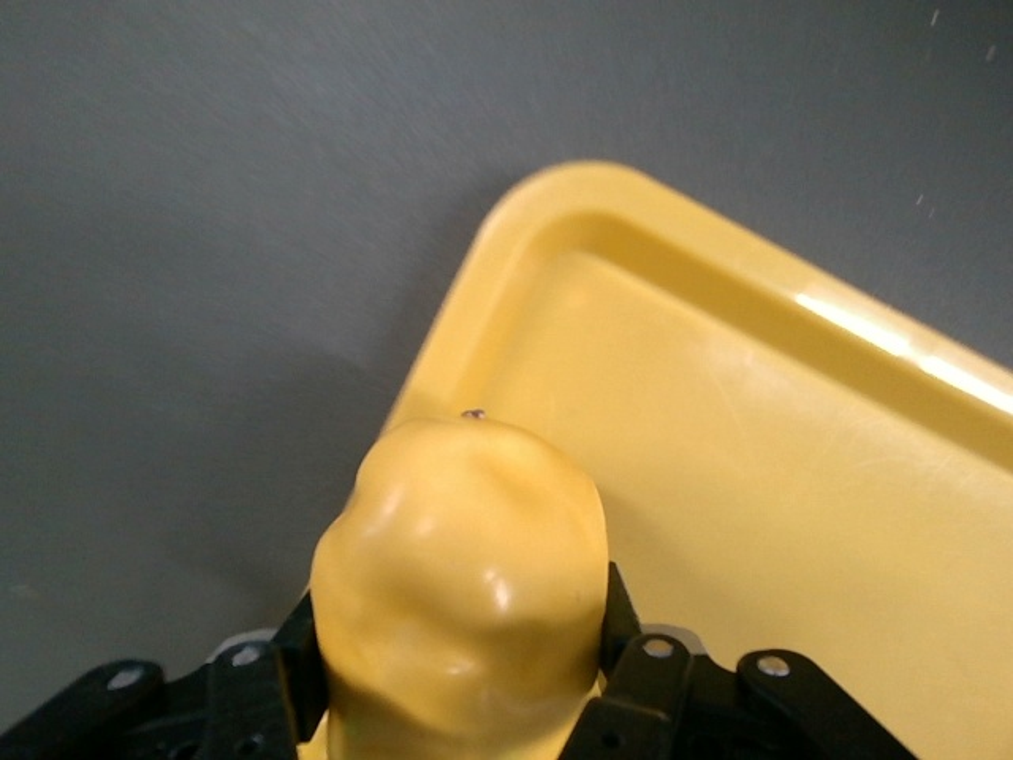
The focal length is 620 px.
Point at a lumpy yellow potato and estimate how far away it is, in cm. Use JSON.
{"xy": [462, 594], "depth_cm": 11.6}
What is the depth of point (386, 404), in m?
0.223
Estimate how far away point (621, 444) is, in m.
0.223
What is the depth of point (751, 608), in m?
0.232
